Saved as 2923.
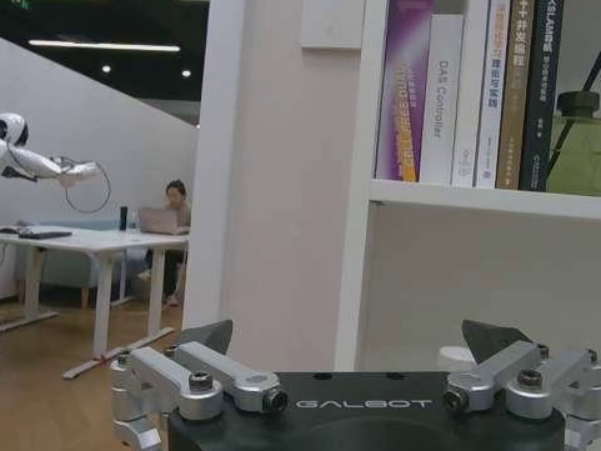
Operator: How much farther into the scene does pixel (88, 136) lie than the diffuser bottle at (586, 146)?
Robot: about 418cm
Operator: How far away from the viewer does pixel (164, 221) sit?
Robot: about 396cm
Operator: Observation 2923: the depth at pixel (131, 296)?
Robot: about 449cm
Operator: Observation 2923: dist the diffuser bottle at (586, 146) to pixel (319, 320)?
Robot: about 39cm
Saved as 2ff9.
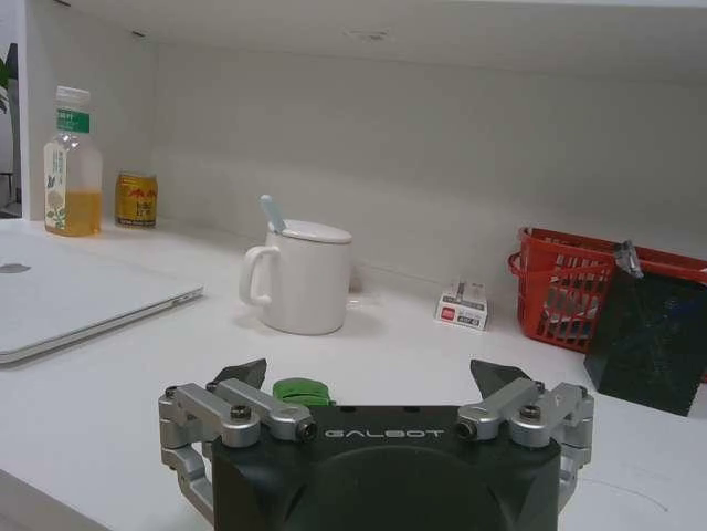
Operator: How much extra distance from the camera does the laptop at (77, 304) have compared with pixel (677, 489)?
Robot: about 9cm
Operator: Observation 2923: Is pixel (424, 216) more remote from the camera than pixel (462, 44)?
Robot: yes
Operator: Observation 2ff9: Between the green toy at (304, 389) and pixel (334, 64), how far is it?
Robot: about 58cm
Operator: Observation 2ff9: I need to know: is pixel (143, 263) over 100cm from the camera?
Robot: no
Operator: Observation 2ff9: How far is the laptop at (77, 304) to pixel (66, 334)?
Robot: about 6cm
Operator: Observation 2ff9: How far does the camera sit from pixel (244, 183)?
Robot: about 79cm
